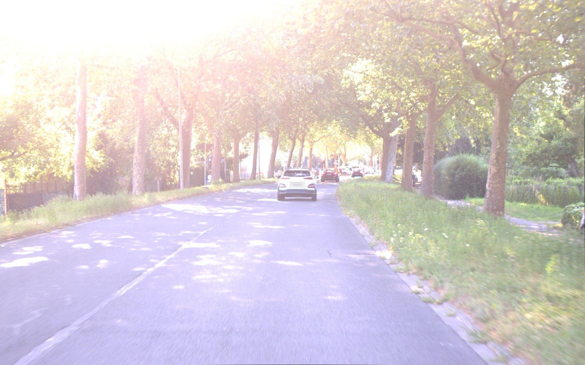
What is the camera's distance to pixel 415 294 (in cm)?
1284

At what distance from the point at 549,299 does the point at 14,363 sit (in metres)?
5.50

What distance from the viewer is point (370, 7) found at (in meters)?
28.2

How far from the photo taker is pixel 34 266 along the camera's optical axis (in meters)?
16.3

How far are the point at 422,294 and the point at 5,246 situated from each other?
997cm

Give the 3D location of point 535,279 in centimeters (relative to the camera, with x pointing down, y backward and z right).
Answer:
(127, -1323, 310)

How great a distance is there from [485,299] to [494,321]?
1.53 m

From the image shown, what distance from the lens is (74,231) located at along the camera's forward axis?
24831 millimetres

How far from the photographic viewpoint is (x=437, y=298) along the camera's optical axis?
40.9ft

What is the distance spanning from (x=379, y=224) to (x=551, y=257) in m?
11.5

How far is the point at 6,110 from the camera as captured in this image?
57484 mm

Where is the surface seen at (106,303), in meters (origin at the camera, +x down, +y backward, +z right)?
(1.42, -11.92, -2.11)

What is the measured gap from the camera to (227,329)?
997 cm

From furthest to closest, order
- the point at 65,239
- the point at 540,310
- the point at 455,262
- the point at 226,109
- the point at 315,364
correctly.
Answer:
the point at 226,109, the point at 65,239, the point at 455,262, the point at 540,310, the point at 315,364

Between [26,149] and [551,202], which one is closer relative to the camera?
[26,149]

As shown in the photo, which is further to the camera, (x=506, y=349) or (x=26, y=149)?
(x=26, y=149)

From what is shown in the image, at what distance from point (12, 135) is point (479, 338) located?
46.4 metres

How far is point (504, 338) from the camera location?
907 centimetres

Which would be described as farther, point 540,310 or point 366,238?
point 366,238

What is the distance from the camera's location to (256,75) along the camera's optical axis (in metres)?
71.2

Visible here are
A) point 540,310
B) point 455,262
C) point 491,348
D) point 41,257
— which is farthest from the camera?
point 41,257

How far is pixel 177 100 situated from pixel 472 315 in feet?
176

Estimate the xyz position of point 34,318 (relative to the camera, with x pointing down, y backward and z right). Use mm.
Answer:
(1432, -10779, -2643)
